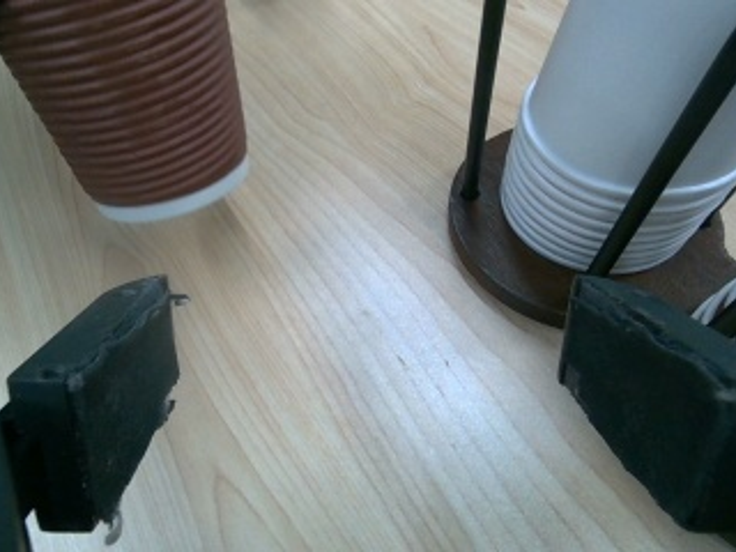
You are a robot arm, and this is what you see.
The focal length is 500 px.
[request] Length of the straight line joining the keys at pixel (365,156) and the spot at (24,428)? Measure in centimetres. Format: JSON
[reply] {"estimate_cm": null}
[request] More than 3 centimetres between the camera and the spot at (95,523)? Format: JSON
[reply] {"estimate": true}
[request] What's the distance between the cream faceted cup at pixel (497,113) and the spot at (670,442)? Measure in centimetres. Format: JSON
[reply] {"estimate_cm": null}
